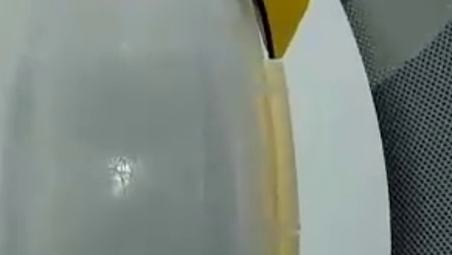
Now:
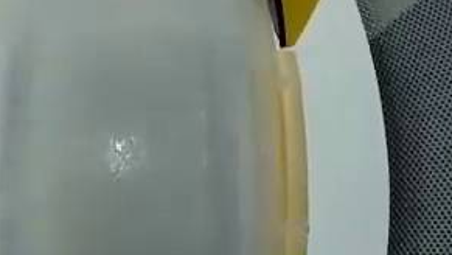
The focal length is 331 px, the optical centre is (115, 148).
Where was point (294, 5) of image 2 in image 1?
moved
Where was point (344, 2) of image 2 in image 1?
[357, 91]
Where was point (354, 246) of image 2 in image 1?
out of view
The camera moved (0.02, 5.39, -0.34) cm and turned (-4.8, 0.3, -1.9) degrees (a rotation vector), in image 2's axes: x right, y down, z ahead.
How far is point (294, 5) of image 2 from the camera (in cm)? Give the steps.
Same point in image 1: it moved, so can't triangulate
Depth ~ 8.8 cm
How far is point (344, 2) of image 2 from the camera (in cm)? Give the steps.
Same point in image 1: (357, 91)
Lens distortion: too large to triangulate
Depth ~ 16.7 cm
